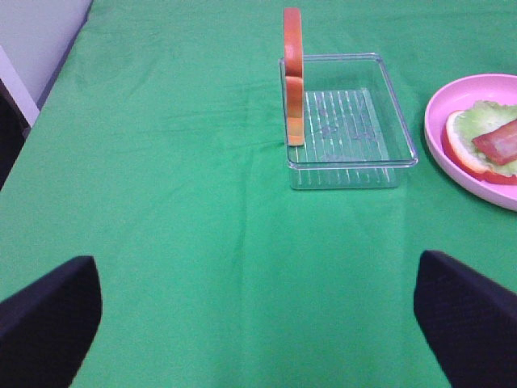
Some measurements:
In this image, how far are the gripper's fingertips from the green cloth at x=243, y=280? Round it. Reply in plain English. About 0.27 metres.
